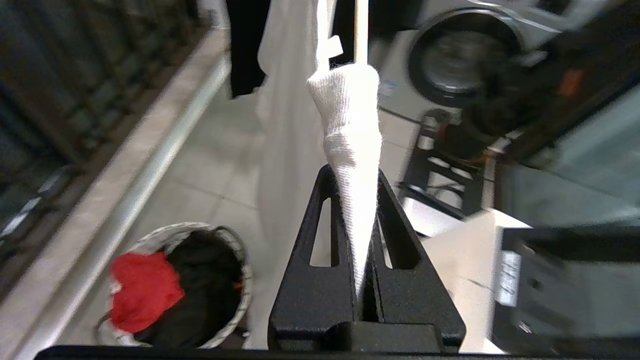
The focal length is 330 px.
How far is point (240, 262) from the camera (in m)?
0.96
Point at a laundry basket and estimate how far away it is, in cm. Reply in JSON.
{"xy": [165, 238], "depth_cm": 95.9}
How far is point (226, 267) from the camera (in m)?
0.96
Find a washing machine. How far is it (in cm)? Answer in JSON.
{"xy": [472, 31], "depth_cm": 123.4}
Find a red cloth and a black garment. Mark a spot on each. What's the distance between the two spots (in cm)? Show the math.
Red cloth: pixel (145, 274), depth ≈ 85.2 cm
Black garment: pixel (245, 63), depth ≈ 81.6 cm
Difference in the image plane ≈ 60.7 cm
Depth difference = 85.2 − 81.6 = 3.6 cm
Straight-line distance = √(difference in the image plane² + depth difference²) = √(60.7² + 3.6²) = 60.8 cm
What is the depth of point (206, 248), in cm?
95.5
